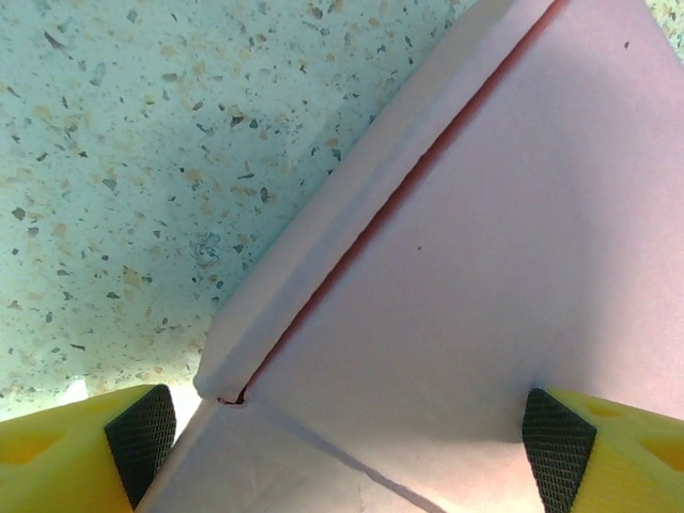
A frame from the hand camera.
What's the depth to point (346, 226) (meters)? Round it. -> 0.07 m.
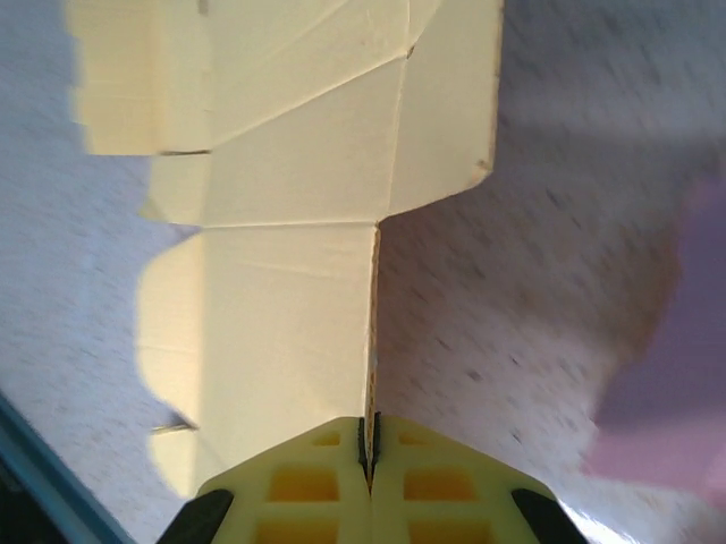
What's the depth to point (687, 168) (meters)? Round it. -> 0.13 m.
